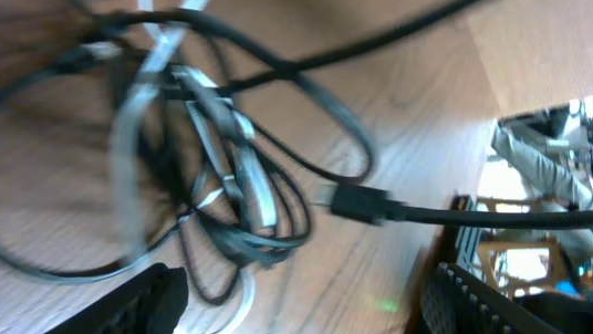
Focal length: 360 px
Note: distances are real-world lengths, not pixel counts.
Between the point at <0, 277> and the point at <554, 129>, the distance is 142.9 inches.
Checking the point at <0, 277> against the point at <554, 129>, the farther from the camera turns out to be the point at <554, 129>.
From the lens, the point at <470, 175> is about 23.6 inches away.
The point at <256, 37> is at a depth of 11.3 inches.
